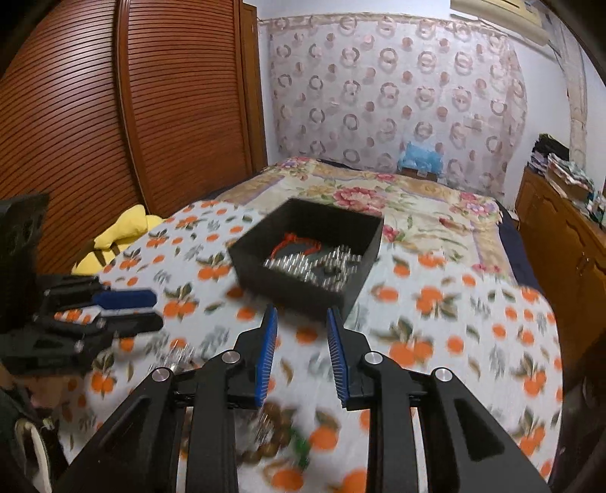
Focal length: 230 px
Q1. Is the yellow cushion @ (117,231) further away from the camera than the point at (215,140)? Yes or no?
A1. No

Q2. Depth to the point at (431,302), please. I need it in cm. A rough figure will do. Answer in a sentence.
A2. The point at (431,302) lies at roughly 23 cm from the camera.

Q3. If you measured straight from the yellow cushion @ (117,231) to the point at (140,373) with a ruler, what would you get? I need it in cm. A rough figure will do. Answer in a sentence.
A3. The 3D distance between the yellow cushion @ (117,231) and the point at (140,373) comes to 56 cm.

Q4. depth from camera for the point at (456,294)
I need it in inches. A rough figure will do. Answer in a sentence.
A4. From where the picture was taken, the point at (456,294) is about 9 in away.

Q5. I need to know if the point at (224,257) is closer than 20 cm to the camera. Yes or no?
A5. No

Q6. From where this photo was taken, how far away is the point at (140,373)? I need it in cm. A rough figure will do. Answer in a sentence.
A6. Seen from the camera, the point at (140,373) lies at a depth of 17 cm.

